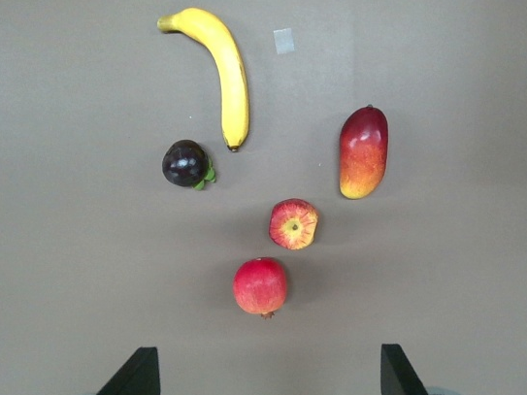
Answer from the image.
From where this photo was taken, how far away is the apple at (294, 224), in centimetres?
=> 49.6
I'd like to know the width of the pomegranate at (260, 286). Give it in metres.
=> 0.076
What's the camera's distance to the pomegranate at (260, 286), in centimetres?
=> 51.1
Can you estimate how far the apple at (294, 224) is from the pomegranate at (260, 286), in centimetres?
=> 9.8
